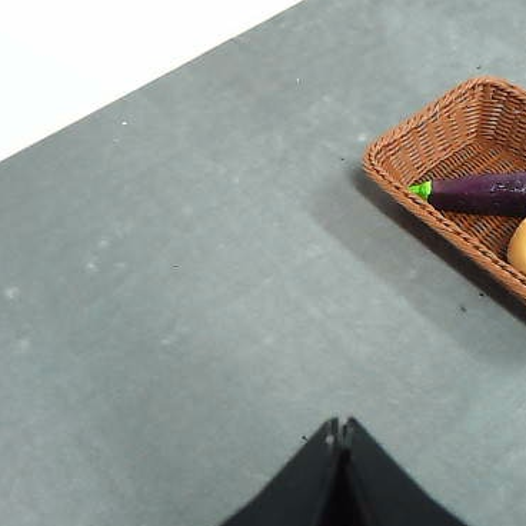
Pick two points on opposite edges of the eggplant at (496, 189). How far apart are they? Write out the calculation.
Real span ≈ 4.0 cm
Edges: (496, 174), (498, 215)
Span in the image = √((498 - 496)² + (215 - 174)²) = 41 px
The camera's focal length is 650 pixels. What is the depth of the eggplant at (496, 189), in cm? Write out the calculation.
Depth = focal length × real span / span in the image = 650 × 4.0 / 41 = 63.4 cm
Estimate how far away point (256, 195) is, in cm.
71.6
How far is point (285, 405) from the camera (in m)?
0.567
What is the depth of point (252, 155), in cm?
75.4
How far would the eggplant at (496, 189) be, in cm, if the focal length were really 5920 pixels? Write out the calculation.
Depth = focal length × real span / span in the image = 5920 × 4.0 / 41 = 577.6 cm
